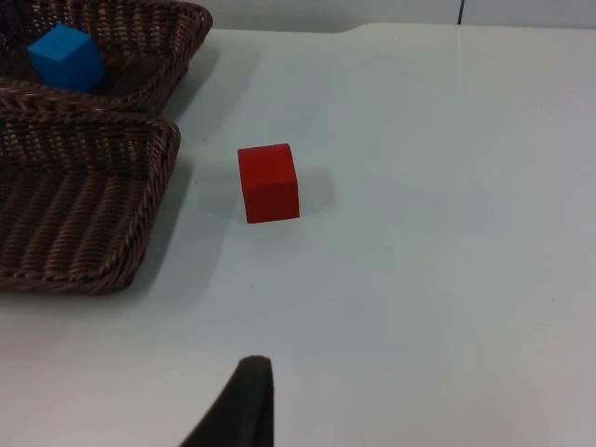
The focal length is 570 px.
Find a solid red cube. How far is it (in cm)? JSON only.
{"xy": [267, 174], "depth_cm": 48.3}
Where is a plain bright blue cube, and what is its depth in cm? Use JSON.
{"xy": [65, 56], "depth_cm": 58.9}
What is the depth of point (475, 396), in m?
0.401
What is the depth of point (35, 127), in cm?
53.8
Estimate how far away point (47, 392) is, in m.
0.419
